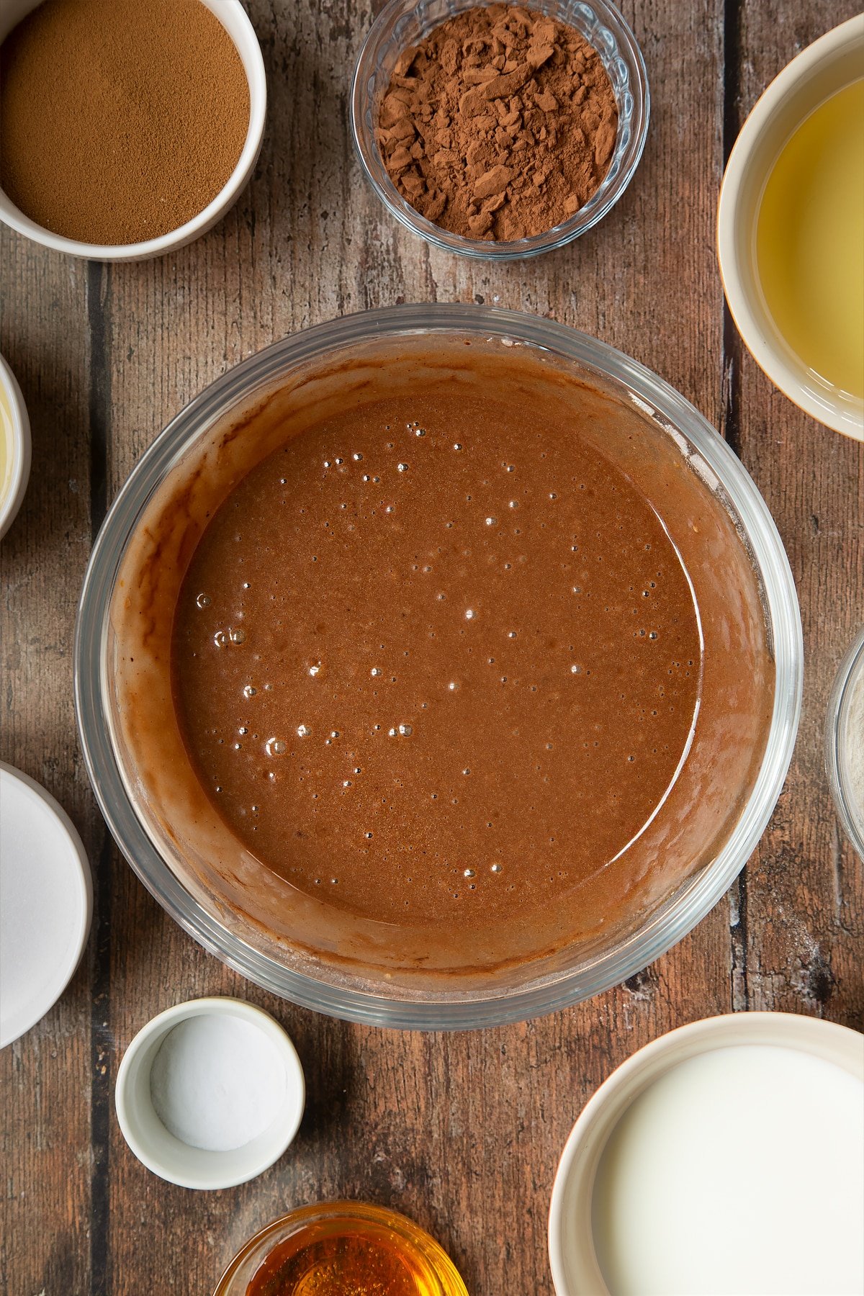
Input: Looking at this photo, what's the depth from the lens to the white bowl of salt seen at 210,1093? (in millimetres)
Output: I'd estimate 366 millimetres.
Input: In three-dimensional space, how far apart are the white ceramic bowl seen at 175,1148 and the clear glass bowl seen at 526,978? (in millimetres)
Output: Estimated: 125 millimetres.
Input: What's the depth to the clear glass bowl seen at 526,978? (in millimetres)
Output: Around 368 millimetres.
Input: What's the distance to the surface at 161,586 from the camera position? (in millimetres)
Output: 368 millimetres or so.
